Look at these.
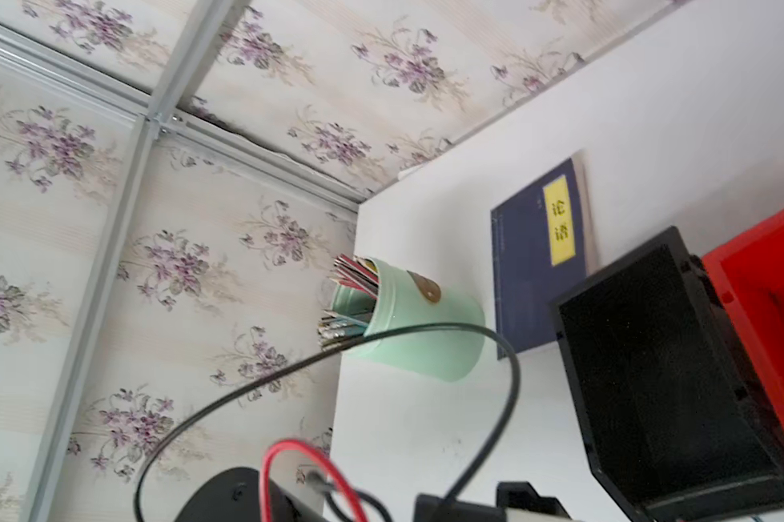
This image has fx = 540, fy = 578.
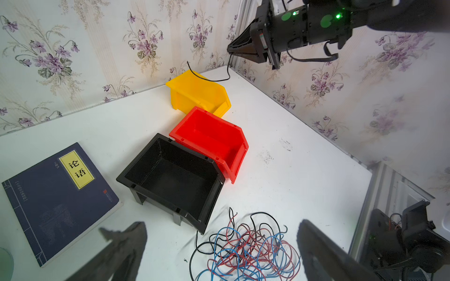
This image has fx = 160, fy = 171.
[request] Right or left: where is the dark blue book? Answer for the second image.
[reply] left
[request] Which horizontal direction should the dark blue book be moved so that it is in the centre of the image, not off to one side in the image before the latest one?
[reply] left
